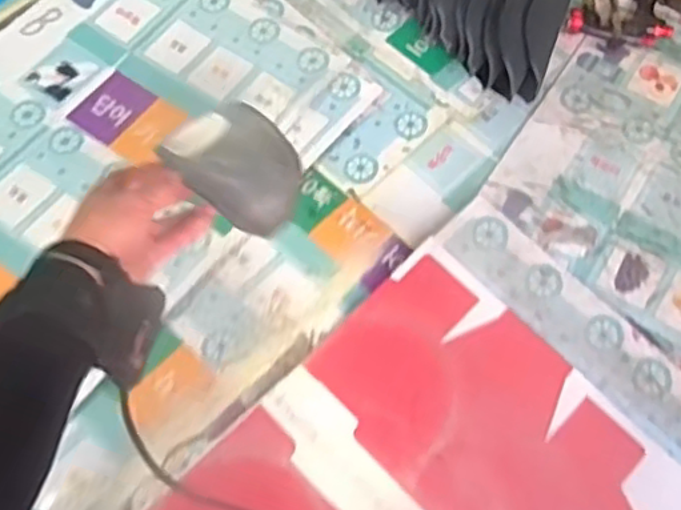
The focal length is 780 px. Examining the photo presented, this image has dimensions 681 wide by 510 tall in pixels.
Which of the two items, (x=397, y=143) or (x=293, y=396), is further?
(x=397, y=143)

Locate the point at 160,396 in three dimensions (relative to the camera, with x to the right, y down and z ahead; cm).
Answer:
(-18.0, 14.3, 83.9)

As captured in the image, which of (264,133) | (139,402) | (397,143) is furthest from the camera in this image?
(397,143)

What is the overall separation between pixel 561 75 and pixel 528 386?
41.9cm

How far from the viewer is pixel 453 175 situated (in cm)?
92.2

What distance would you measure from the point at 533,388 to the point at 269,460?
0.276 metres

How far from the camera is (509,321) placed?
82.6 centimetres

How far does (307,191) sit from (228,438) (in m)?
0.291

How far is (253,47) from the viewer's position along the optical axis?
1.029 metres

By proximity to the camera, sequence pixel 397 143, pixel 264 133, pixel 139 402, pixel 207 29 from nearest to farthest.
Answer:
pixel 264 133, pixel 139 402, pixel 397 143, pixel 207 29

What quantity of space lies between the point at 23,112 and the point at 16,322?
54.3 cm

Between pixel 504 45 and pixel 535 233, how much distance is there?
230 mm

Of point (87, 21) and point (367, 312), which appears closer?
point (367, 312)

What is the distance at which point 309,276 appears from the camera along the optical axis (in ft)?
2.878

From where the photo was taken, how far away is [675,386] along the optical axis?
783 millimetres

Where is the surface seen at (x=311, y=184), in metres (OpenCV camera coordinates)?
(-0.032, -0.085, 0.928)

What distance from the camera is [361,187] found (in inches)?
36.31

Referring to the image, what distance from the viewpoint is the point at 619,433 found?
2.528 ft

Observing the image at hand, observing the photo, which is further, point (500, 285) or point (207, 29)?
point (207, 29)

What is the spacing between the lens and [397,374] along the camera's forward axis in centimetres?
82.0

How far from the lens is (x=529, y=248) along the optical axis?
0.855 m

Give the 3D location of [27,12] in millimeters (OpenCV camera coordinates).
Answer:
(-409, -323, 1076)

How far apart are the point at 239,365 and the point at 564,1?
0.586 metres
